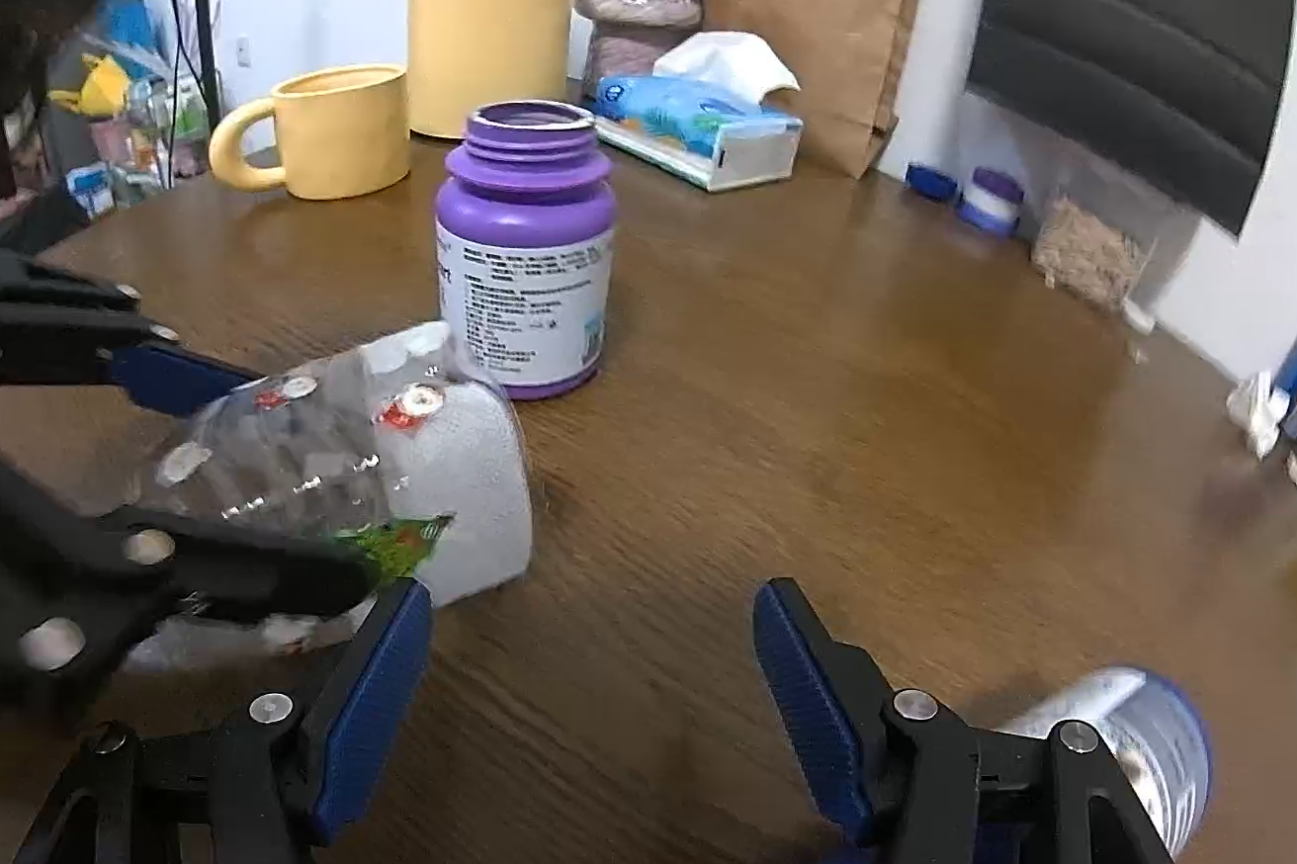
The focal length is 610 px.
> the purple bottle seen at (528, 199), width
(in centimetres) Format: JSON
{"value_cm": 5.7}
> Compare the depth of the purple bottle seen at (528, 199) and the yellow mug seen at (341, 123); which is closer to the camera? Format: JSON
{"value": "purple bottle"}
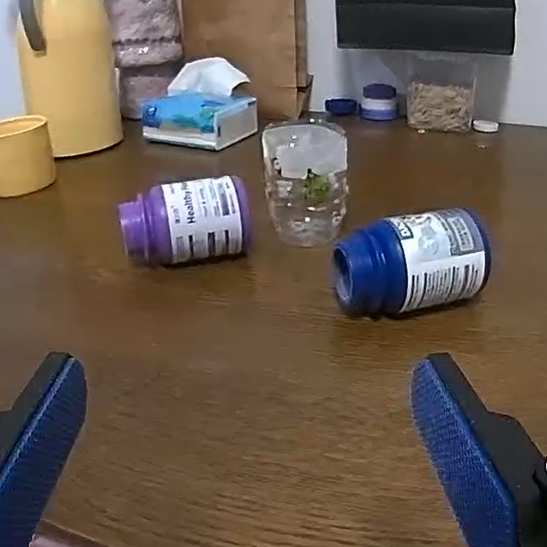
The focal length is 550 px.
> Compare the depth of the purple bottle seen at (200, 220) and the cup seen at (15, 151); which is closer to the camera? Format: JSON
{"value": "purple bottle"}
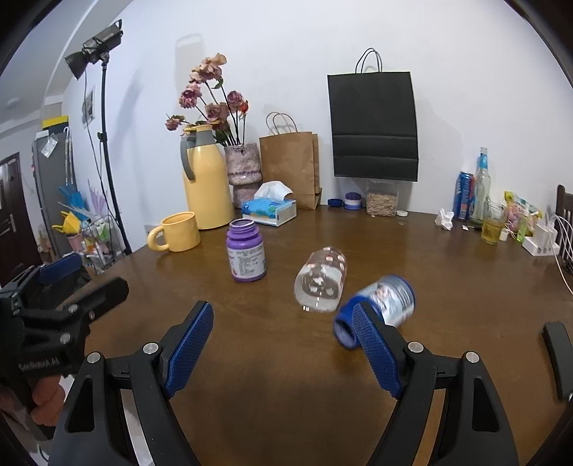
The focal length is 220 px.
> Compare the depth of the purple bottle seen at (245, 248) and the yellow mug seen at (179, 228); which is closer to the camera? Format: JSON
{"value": "purple bottle"}
